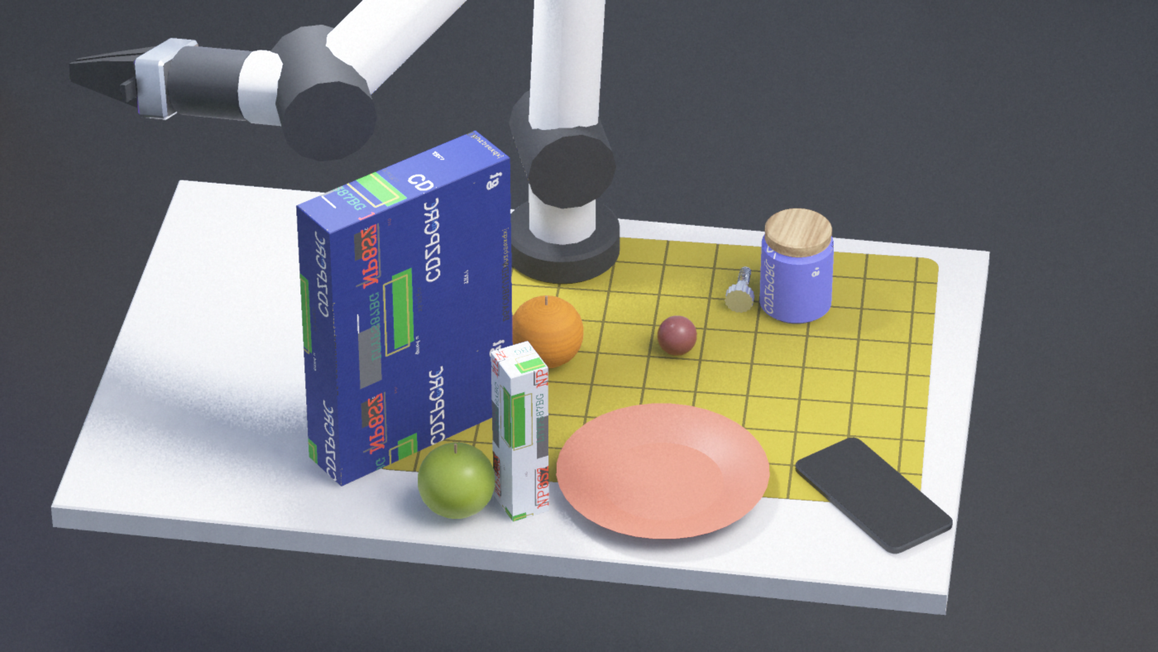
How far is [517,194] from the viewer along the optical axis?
5.566 meters

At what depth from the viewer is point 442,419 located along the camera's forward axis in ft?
13.185

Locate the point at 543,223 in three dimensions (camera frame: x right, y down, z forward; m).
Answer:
(-0.037, -0.104, 4.223)

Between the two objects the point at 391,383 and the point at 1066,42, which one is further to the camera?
the point at 1066,42

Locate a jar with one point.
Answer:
(796, 266)

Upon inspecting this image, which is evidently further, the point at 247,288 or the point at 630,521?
the point at 247,288

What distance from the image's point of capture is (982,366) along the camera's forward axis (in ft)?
17.284

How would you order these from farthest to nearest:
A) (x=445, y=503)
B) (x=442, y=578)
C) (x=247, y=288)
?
(x=442, y=578) > (x=247, y=288) > (x=445, y=503)

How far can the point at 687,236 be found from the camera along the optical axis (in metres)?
4.303

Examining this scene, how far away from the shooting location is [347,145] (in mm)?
3894

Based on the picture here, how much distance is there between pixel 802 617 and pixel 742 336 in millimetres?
802

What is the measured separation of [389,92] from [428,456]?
1891mm

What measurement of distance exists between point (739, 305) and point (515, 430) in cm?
40.5

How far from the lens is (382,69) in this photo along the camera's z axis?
390.1cm

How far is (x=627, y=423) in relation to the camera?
13.236 feet

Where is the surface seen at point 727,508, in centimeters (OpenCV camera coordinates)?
(14.0, 17.2, 393.4)

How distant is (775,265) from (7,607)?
1222 millimetres

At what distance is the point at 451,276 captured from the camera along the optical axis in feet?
12.875

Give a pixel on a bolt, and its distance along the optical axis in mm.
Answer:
(740, 293), 4181 mm
